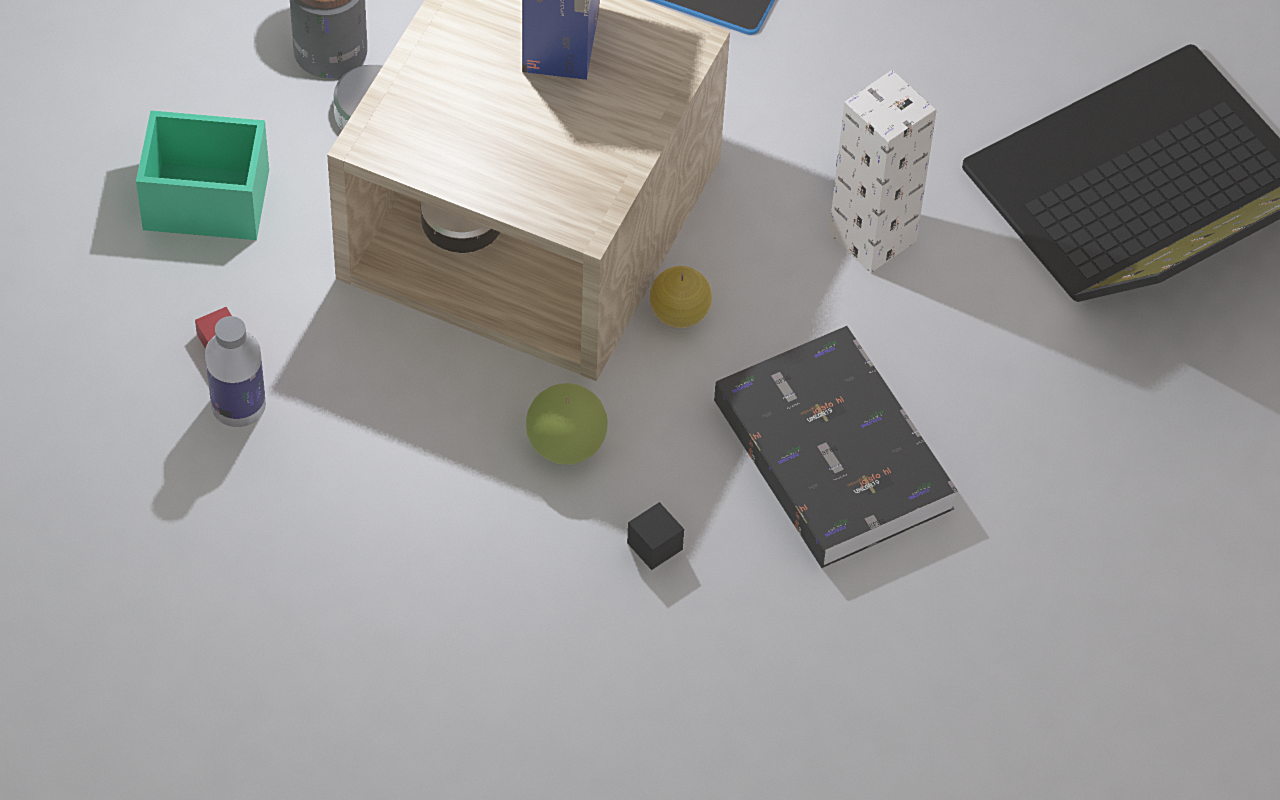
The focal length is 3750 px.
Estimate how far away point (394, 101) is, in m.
3.72
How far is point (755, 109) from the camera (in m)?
3.99
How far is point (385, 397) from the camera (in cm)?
377.4
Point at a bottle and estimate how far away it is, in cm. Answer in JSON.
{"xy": [235, 374], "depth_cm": 367.2}
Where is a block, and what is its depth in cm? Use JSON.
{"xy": [655, 536], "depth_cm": 364.6}
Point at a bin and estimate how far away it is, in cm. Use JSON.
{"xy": [203, 175], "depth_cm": 391.7}
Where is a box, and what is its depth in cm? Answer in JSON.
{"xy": [881, 170], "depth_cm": 373.4}
